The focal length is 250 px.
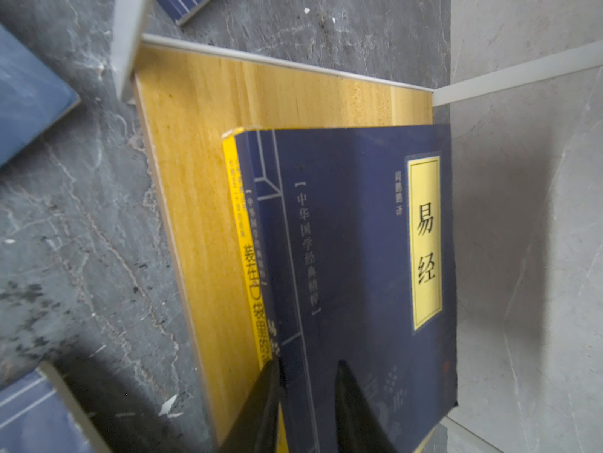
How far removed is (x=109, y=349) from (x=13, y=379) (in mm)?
28

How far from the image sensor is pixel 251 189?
0.083m

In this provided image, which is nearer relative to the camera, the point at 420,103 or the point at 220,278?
the point at 220,278

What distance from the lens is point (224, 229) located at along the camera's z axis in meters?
0.099

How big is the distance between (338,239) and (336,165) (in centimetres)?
2.8

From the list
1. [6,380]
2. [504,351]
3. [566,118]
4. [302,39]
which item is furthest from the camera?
[504,351]

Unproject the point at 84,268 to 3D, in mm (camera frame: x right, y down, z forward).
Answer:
(-86, 15, 103)

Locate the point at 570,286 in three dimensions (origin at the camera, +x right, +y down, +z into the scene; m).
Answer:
(0.286, 0.059, 0.262)

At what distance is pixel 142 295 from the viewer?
0.116 meters

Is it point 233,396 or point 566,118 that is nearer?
point 233,396

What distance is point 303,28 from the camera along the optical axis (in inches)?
6.26

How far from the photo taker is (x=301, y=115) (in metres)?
0.117

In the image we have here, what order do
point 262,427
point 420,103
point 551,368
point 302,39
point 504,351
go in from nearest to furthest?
1. point 262,427
2. point 302,39
3. point 420,103
4. point 551,368
5. point 504,351

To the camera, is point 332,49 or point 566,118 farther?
point 566,118

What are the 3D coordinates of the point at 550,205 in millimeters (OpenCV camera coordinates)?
(264, -21, 262)

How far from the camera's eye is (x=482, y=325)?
1.087ft

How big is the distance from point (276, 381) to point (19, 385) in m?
0.084

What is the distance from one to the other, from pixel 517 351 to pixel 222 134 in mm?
407

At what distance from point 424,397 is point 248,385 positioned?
0.393ft

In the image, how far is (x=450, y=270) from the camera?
165mm

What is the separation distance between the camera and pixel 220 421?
0.105 meters

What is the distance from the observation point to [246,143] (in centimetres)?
8.0
